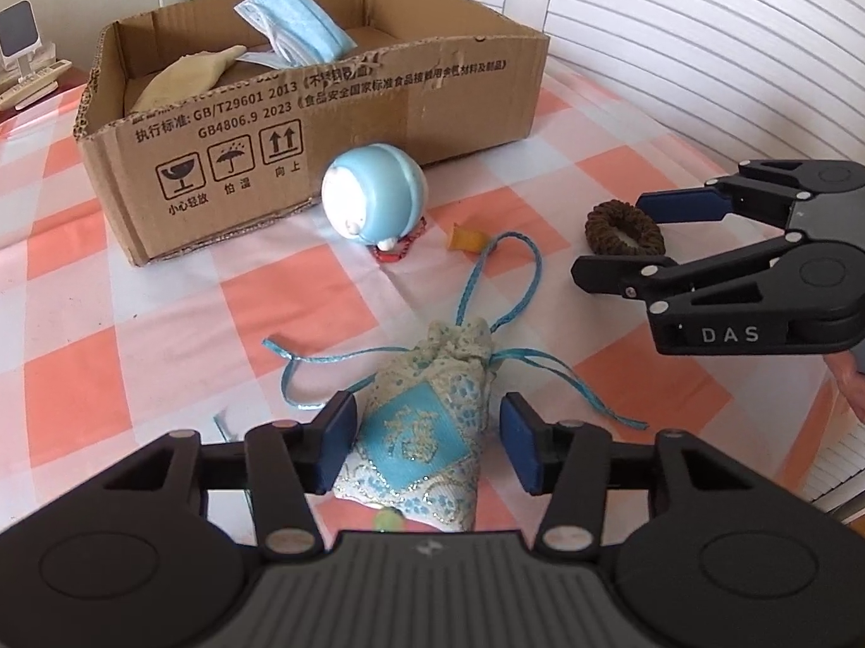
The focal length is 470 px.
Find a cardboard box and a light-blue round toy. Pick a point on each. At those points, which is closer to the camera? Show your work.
Cardboard box: pixel (442, 76), depth ≈ 22.4 cm
Light-blue round toy: pixel (372, 187), depth ≈ 19.3 cm
Comparison: 19.3 < 22.4
Closer: light-blue round toy
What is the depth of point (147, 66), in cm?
32.1
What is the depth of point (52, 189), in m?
0.239
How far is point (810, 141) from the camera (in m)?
0.339
